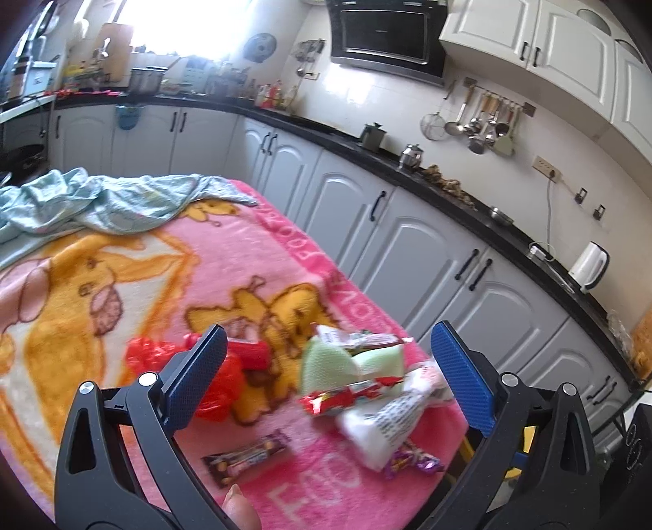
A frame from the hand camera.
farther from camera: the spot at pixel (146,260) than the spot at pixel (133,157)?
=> no
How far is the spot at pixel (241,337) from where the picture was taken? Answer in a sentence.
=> I'd estimate 27.9 centimeters.
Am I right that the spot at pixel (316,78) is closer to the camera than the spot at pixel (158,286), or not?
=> no
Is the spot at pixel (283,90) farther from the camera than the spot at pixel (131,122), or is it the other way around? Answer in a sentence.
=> The spot at pixel (283,90) is the more distant one.
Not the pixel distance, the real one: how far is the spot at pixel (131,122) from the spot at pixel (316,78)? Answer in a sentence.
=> It's about 143.1 centimeters.
